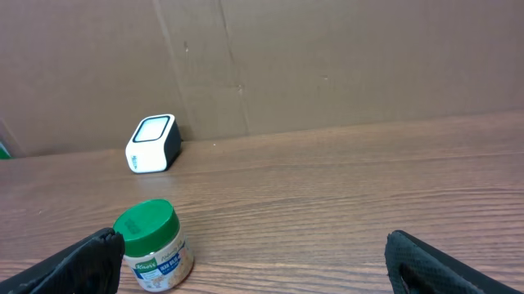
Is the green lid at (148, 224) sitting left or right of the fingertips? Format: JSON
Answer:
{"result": "left"}
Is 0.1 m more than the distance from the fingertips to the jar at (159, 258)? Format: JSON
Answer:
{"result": false}
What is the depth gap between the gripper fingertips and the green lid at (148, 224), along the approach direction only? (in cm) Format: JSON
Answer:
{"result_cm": 14.7}
